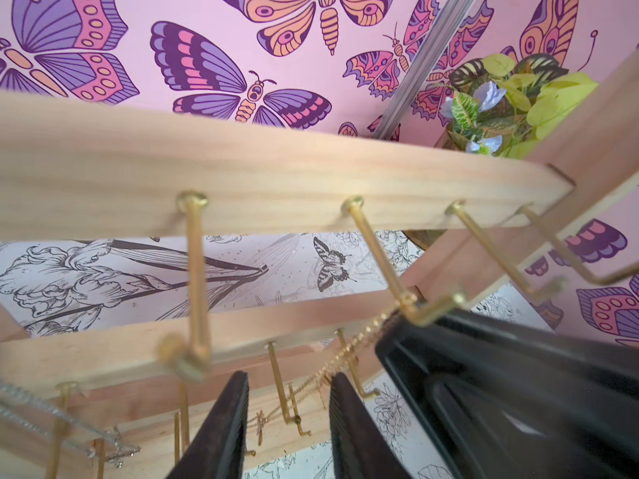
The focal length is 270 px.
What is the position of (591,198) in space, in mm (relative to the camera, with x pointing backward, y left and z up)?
(-112, -101, 14)

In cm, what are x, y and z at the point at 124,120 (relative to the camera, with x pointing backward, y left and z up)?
(-4.6, 3.6, 2.1)

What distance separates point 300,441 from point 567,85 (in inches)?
19.83

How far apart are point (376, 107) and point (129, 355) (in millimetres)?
722

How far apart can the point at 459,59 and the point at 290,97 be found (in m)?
0.366

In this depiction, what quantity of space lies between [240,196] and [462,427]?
74 millimetres

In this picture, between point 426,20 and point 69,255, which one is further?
point 426,20

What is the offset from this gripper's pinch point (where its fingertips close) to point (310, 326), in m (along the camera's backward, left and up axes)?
(-0.040, -0.005, 0.008)

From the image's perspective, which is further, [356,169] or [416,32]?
[416,32]

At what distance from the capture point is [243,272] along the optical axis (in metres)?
0.343

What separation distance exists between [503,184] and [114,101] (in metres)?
0.519

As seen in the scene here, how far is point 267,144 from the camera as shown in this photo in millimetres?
59

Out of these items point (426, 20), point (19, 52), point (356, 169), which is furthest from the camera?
point (426, 20)

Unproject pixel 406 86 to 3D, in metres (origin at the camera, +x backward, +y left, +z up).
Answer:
(-0.675, -0.207, 0.349)

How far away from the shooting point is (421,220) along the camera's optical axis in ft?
0.299

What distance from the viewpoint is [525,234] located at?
12.9cm

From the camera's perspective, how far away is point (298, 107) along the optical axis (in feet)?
1.877

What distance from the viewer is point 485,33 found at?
0.555m

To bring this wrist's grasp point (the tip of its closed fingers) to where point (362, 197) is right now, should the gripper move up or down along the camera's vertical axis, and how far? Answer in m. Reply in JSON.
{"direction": "up", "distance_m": 0.060}

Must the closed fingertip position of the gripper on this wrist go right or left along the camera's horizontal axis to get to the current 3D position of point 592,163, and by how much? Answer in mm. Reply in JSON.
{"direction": "right", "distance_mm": 111}

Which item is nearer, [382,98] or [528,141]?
[528,141]

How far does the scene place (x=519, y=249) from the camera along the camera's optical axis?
0.131 meters

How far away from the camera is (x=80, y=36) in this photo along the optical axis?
32.1 centimetres

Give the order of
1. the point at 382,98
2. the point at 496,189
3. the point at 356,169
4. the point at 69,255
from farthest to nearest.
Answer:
the point at 382,98
the point at 69,255
the point at 496,189
the point at 356,169

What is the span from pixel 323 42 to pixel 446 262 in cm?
49.8

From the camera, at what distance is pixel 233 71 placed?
0.454m

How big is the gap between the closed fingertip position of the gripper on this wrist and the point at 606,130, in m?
0.142
